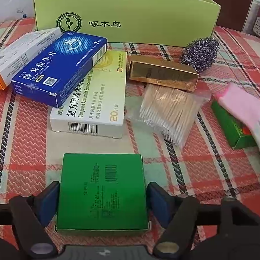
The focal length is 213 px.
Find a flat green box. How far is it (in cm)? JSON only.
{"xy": [102, 189], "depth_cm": 13.5}
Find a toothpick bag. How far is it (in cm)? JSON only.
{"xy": [170, 110], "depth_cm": 20.7}
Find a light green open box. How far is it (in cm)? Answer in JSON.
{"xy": [124, 12], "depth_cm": 25.9}
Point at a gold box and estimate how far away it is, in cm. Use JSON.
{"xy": [161, 72], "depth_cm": 22.5}
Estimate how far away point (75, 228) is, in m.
0.119
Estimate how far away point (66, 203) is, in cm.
12.9
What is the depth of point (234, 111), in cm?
19.4
